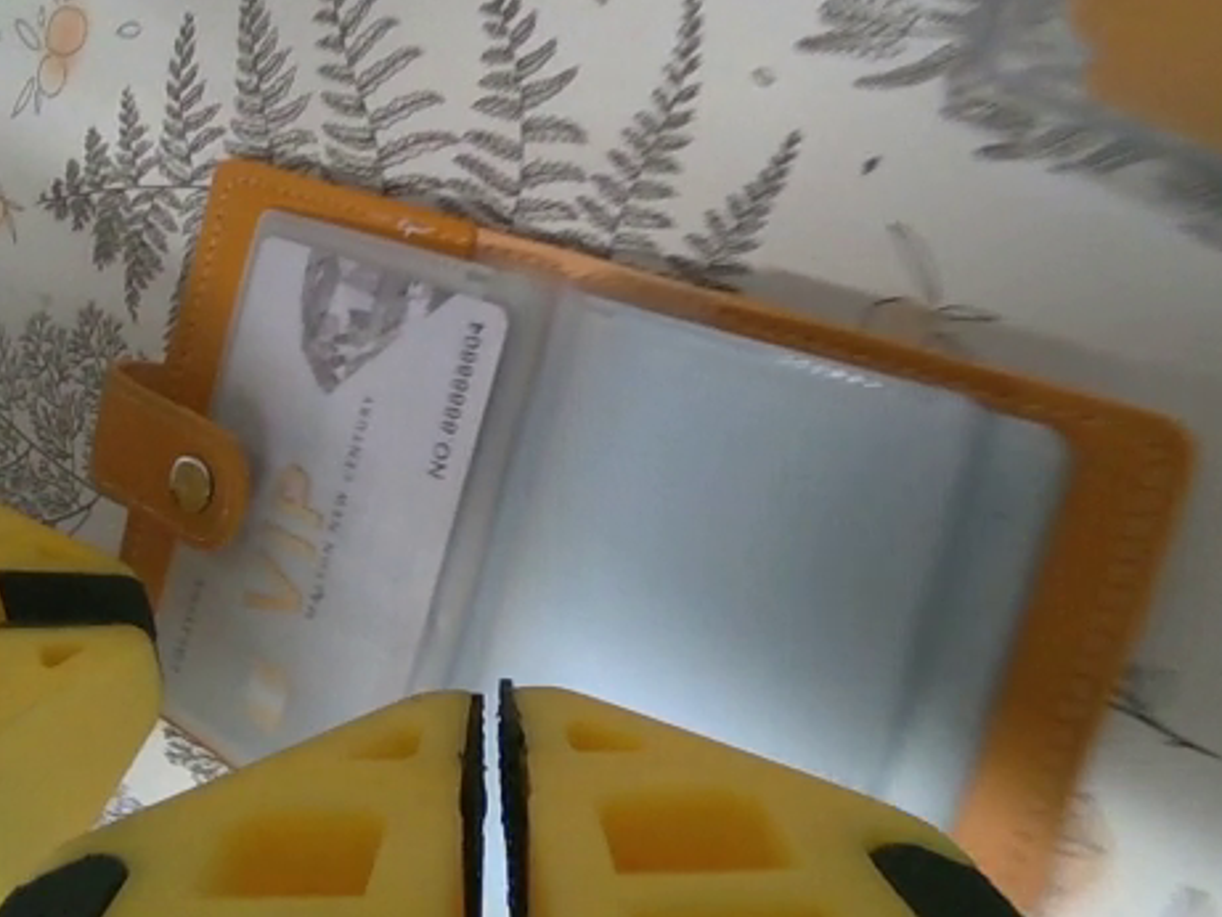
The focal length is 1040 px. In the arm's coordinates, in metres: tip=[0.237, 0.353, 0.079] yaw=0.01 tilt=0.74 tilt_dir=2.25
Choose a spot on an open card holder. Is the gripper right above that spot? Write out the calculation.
Open card holder: at (735, 504)
Where the gripper would land: (683, 644)
Gap right in the picture: about 0.008 m
Gap up in the picture: about 0.019 m
Picture right, in the arm's axes = (cos(yaw), sin(yaw)) = (cos(0.01), sin(0.01)) = (1.000, 0.010)
Picture up, in the arm's axes = (-sin(yaw), cos(yaw)) = (-0.010, 1.000)
Move = gap right * picture right + gap up * picture up = 0.008 * (1.000, 0.010) + 0.019 * (-0.010, 1.000) = (0.008, 0.019) m
Goal = tip + move = (0.237, 0.353) + (0.008, 0.019) = (0.245, 0.372) m
Distance to move = sqrt(0.008^2 + 0.019^2) = 0.021 m
Lined up (within 0.02 m)? 0.021 >= 0.02, so no
